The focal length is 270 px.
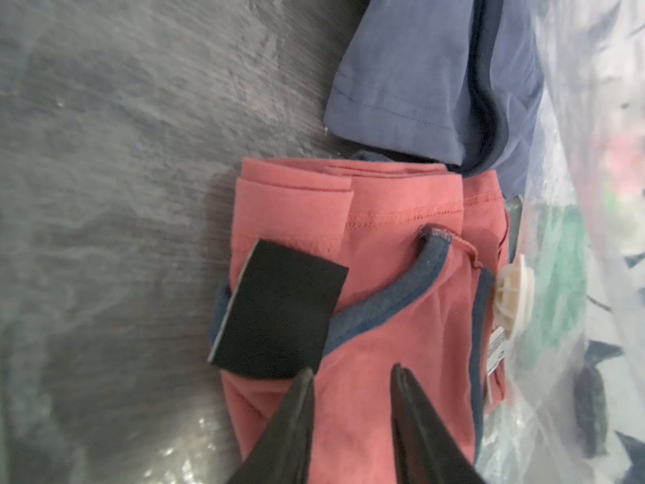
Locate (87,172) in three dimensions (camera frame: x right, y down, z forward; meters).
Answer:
(-0.068, -0.019, 0.084)

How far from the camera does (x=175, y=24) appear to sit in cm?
9.7

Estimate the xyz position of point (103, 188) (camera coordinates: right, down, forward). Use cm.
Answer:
(-6.5, -1.5, 8.6)

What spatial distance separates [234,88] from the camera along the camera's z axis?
0.355 ft

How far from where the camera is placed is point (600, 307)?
569 millimetres

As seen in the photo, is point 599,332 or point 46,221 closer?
point 46,221

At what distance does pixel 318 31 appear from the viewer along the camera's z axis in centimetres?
13.0

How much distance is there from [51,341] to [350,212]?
0.10m

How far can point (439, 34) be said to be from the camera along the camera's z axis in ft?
0.42

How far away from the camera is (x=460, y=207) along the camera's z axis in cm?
13.3

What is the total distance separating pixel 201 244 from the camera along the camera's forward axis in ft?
0.34

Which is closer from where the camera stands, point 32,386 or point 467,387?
point 32,386

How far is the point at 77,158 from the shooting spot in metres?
0.08

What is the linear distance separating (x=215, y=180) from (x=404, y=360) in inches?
4.21

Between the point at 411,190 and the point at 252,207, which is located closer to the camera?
the point at 252,207

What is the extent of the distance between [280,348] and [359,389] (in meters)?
0.04

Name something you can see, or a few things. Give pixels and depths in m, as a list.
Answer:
- blue shirt [417,83]: 0.129 m

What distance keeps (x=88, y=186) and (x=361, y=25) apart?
0.12 meters
